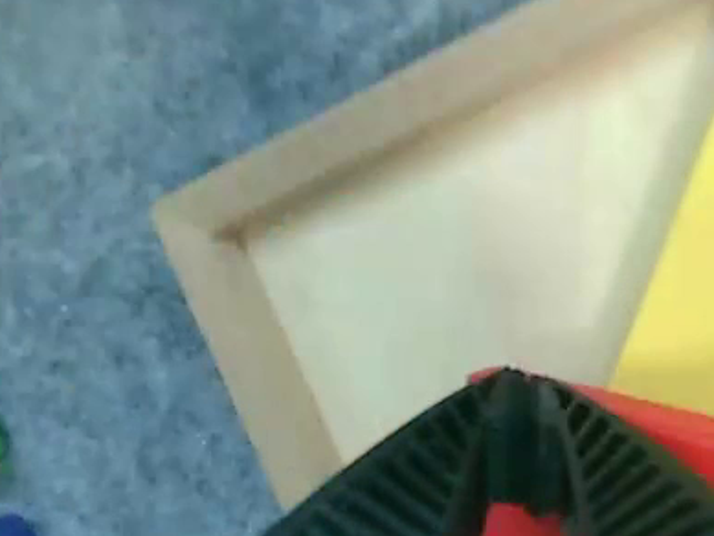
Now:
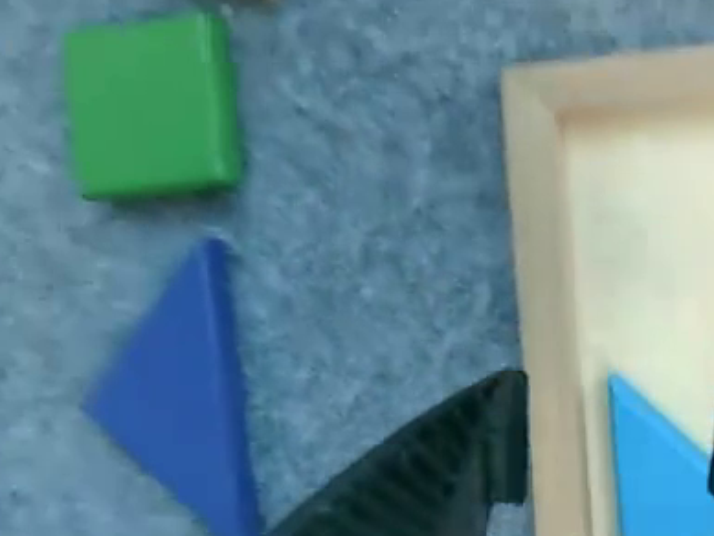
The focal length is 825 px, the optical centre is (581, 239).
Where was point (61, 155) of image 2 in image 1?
out of view
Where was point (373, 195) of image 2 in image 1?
[127, 413]
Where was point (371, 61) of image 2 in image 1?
[68, 283]
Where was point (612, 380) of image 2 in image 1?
hidden
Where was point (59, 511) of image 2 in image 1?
out of view
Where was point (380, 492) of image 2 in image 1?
on the gripper
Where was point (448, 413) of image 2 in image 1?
on the gripper
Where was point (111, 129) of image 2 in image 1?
out of view
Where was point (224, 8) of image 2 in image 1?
out of view
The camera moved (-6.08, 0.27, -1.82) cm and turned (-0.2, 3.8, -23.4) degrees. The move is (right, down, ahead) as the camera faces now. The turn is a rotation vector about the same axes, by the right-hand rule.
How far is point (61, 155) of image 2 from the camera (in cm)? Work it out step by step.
Match in image 1: out of view, so can't triangulate
Depth by eye ≈ 18.6 cm
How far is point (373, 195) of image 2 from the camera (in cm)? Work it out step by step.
Match in image 1: (127, 413)
Lens distortion: small
With the camera's turn undone = (127, 413) rotated by (0.2, -3.8, 23.4) degrees = (21, 203)
Parallax in x = 21 - 373 = -352 px
Pixels from centre = 21 - 581 = -560 px
Depth = (focal length · move right - pixels from centre · move ahead) / parallax = (825 · (-6.08) - (-560) · (-1.82)) / (-352) = (-5016 - 1019.2) / (-352) = -6035.2 / (-352) = 17.1 cm
